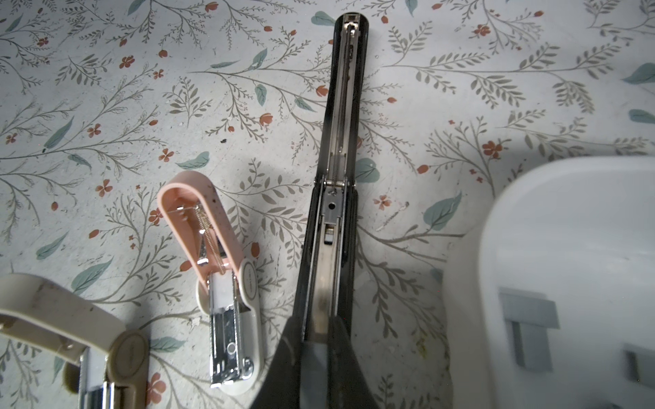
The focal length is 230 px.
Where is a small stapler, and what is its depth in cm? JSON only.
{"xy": [221, 299], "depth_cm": 13.0}
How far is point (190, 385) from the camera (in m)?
0.136
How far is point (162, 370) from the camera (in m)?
0.140
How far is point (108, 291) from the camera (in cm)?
16.0
